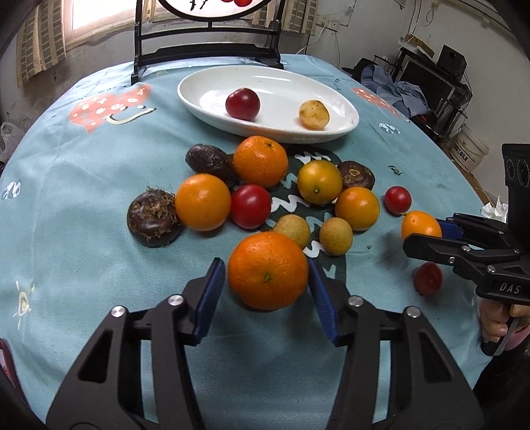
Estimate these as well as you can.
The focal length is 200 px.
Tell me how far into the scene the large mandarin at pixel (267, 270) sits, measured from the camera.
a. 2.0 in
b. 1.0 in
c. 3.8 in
c
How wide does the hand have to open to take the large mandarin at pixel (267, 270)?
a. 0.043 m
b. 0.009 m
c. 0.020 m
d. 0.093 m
a
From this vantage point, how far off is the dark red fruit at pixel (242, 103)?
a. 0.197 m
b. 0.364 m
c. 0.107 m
a
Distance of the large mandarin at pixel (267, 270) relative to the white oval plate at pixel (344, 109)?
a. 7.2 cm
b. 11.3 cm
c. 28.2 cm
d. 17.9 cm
c
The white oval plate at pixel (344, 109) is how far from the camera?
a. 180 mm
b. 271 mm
b
